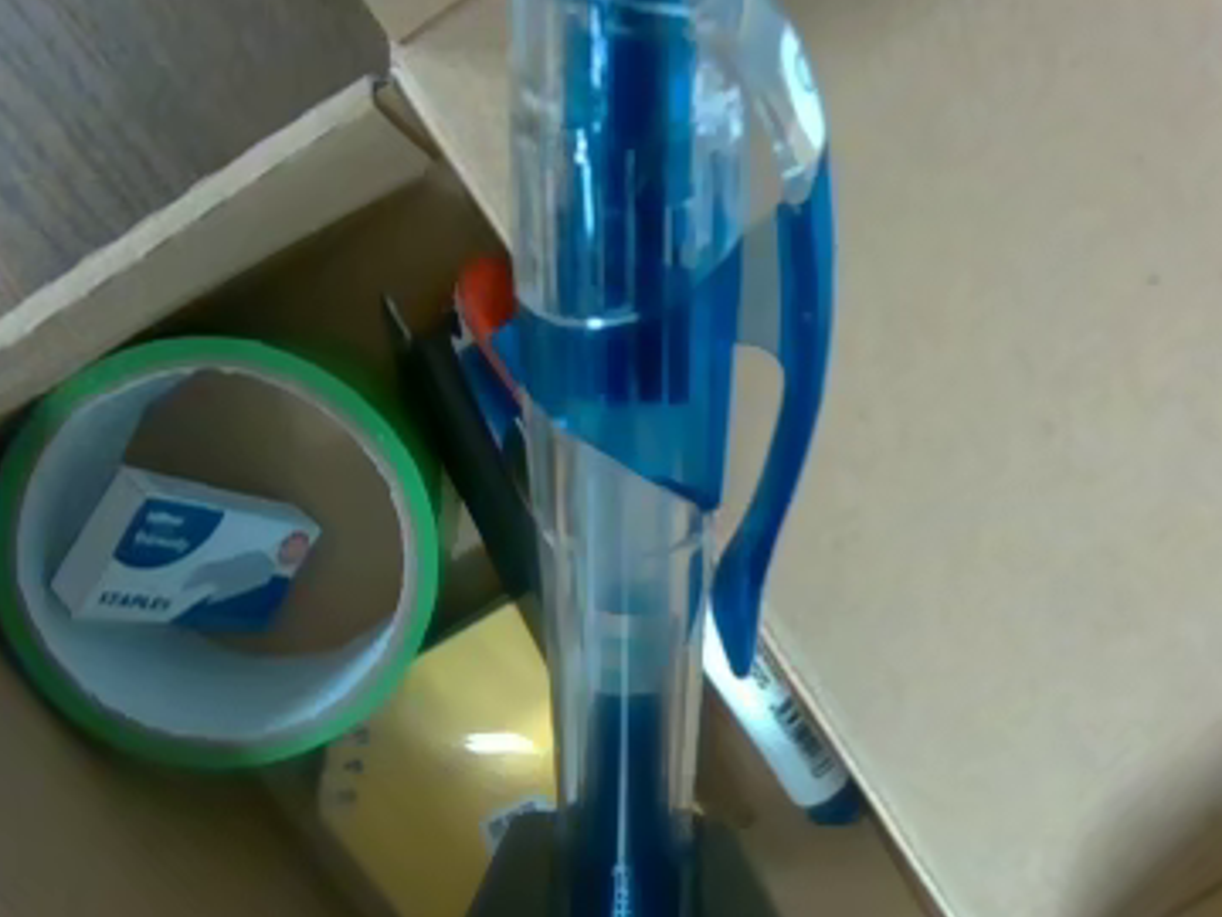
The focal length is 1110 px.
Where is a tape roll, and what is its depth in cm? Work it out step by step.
Position in the image: (419, 558)
Edges: (213, 337), (213, 769)
Size in pixels = 769 − 337 = 432 px
Physical size ≈ 8.9 cm
Depth = focal length × physical size / size in pixels = 1110 × 8.9 / 432 = 22.9 cm
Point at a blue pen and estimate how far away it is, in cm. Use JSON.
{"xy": [636, 361], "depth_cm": 7.1}
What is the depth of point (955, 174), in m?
0.168
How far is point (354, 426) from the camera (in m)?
0.218
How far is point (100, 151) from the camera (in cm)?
25.3
